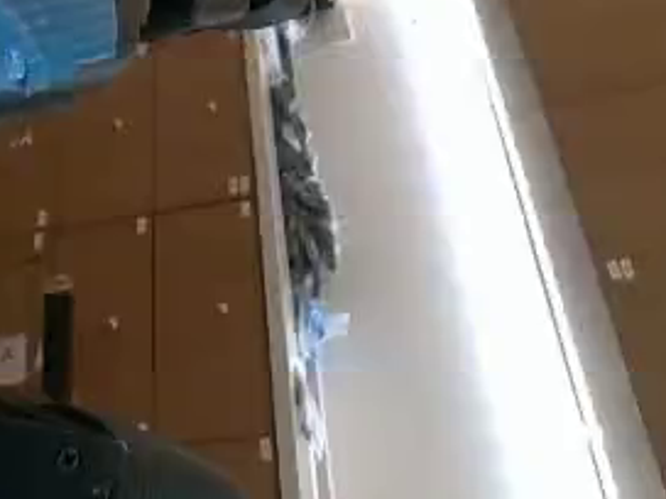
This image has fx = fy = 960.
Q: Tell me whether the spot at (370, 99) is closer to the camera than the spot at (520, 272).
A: no
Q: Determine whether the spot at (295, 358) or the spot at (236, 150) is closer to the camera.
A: the spot at (295, 358)
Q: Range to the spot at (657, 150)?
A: about 2.29 m
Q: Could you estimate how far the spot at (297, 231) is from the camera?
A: about 2.42 m
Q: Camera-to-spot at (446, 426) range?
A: about 2.17 m
